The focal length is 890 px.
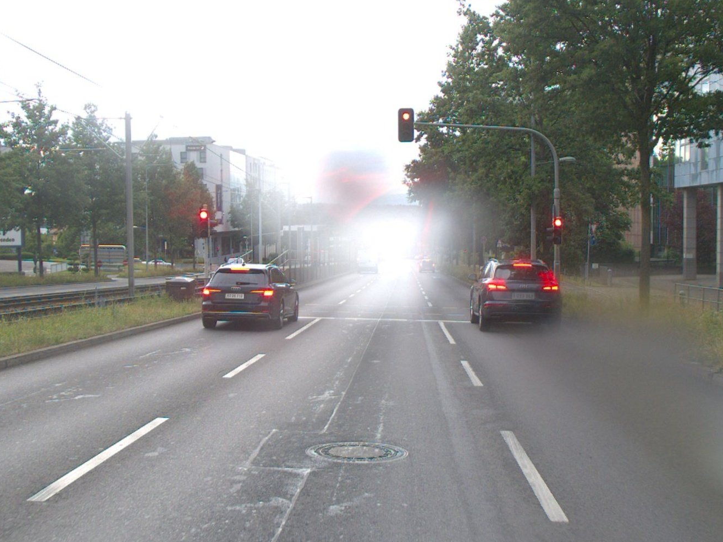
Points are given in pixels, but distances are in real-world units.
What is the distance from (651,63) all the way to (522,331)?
21.1 ft

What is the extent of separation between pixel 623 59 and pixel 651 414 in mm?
13526

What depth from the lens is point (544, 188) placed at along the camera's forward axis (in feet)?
108

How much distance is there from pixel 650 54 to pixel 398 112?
10.4 metres

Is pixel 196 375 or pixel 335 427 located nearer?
pixel 335 427

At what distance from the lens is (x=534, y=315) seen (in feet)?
66.6

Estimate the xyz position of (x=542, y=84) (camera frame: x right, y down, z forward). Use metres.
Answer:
(4.28, -4.20, 21.10)

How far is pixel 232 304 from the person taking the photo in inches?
755

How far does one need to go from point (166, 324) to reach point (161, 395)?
33.5 ft

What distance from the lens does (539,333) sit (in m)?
20.0

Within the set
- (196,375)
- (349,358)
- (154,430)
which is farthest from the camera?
(349,358)

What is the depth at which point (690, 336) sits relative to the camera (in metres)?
15.6

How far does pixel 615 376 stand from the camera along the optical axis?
12527 millimetres

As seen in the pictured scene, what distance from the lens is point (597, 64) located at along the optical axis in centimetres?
2178

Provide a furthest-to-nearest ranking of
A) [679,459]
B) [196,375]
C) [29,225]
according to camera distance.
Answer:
[29,225], [196,375], [679,459]

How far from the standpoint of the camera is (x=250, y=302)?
19.3m

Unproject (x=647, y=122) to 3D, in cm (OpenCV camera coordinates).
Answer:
(686, -341, 2155)

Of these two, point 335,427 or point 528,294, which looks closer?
point 335,427

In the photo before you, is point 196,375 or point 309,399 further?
point 196,375

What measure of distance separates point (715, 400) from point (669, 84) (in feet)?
37.7

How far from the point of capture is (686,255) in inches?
2471

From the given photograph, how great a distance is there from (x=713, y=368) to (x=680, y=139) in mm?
10252

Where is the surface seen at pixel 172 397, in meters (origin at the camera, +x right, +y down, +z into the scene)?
(-2.10, 1.34, 9.82)
